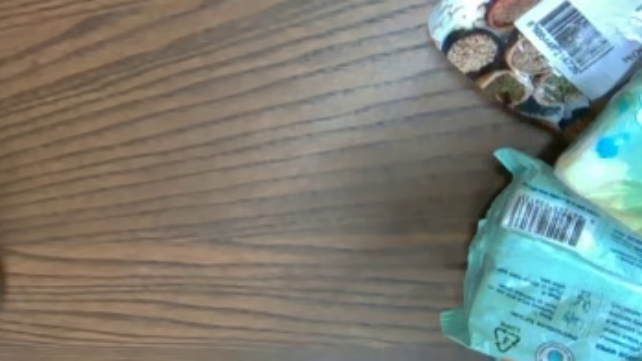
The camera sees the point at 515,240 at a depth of 0.232 metres.
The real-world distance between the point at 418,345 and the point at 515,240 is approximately 0.079 metres.
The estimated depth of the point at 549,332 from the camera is 0.227 metres.
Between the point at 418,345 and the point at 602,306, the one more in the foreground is the point at 602,306.
